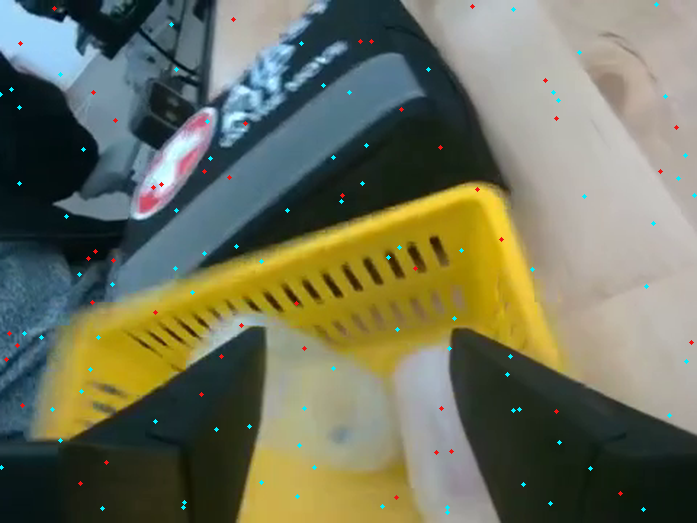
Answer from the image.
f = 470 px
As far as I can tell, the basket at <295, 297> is 16.7 cm from the camera.
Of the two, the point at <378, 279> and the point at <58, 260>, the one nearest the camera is the point at <378, 279>.
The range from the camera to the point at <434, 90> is 15.2 cm.
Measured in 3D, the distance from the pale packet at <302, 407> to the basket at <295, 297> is 4.0 cm.
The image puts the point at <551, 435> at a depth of 7.1 cm.
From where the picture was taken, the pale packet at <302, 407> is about 14.3 cm away.
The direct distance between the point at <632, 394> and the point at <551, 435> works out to 8.1 cm.
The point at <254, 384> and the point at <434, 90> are 11.0 cm apart.
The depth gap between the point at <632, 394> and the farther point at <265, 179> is 4.6 cm.
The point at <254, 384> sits 8.9 cm from the camera.
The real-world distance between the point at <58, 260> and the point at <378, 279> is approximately 71.3 cm.
